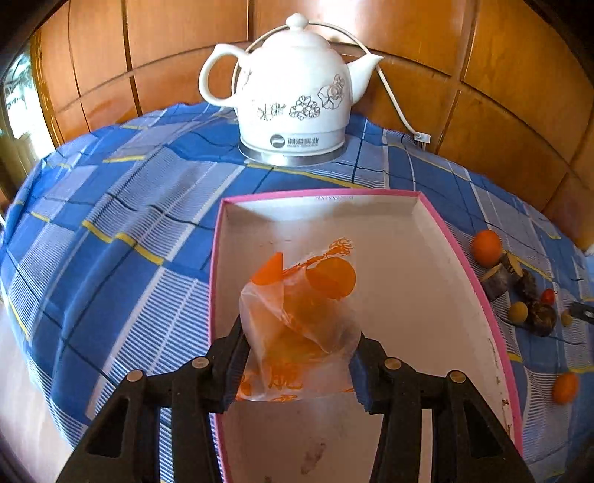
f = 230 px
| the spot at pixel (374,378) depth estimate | 7 centimetres |
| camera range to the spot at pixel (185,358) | 13 centimetres |
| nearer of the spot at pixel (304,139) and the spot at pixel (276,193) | The spot at pixel (276,193) |
